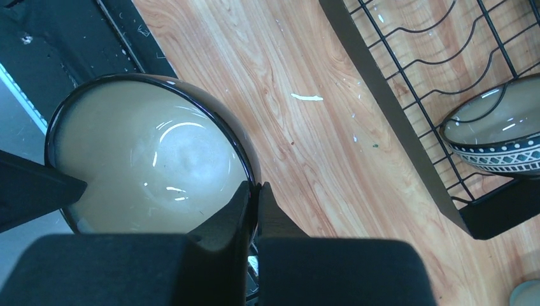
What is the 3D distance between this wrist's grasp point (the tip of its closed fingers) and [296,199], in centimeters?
18.5

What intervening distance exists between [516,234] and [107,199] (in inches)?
17.79

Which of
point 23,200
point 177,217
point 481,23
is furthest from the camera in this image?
point 481,23

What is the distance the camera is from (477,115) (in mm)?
271

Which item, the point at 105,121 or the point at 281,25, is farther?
the point at 281,25

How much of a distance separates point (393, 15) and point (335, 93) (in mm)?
95

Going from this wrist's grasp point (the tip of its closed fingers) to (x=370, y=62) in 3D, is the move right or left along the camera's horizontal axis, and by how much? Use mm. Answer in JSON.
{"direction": "right", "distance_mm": 90}

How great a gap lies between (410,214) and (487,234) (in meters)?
0.081

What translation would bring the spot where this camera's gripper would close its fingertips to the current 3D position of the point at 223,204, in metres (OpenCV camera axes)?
(-0.025, 0.017, 0.039)

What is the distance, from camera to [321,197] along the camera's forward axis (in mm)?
325

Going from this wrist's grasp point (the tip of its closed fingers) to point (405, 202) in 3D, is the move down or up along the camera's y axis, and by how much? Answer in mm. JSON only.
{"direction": "down", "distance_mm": 42}

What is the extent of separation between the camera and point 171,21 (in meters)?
0.275

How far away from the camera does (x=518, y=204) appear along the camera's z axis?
0.892 feet

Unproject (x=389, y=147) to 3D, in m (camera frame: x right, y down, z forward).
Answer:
(0.138, -0.004, 0.310)

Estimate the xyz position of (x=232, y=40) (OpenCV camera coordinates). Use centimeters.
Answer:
(-3.6, -11.3, 28.0)

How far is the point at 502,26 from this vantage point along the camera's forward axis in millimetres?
275

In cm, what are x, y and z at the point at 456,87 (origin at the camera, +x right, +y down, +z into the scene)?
(20.3, -6.9, 29.1)

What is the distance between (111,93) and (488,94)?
1.096 ft

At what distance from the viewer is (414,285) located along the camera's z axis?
30 millimetres

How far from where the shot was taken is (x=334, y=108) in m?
0.298

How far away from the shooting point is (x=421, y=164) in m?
0.275

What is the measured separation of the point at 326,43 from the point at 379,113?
0.096 metres

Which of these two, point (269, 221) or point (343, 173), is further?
point (343, 173)

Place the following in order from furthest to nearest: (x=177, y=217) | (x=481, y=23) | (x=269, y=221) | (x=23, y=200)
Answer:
(x=481, y=23), (x=177, y=217), (x=23, y=200), (x=269, y=221)

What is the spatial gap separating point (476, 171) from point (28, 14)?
50.7 cm

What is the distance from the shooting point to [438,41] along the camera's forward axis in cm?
28.0
